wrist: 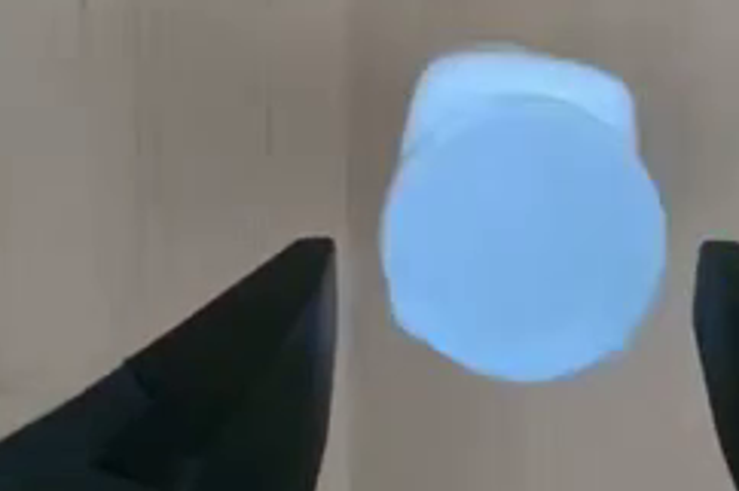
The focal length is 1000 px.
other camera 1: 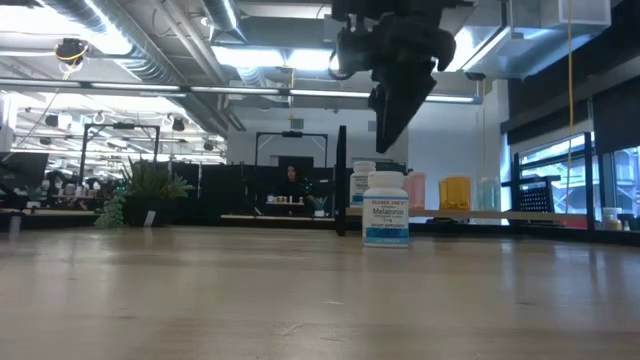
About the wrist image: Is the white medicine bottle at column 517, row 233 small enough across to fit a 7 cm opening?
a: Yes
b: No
a

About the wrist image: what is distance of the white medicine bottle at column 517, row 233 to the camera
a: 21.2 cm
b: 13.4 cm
b

